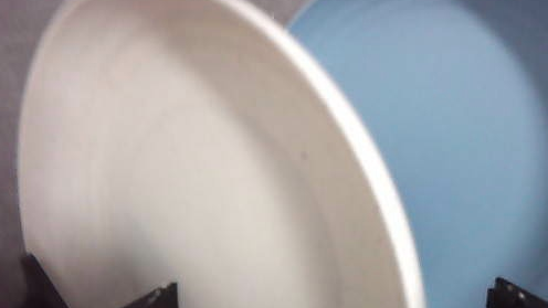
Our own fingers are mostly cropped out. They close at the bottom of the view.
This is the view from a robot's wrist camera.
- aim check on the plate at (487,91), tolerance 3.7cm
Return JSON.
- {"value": false}
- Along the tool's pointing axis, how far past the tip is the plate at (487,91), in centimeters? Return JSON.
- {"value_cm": 13.7}
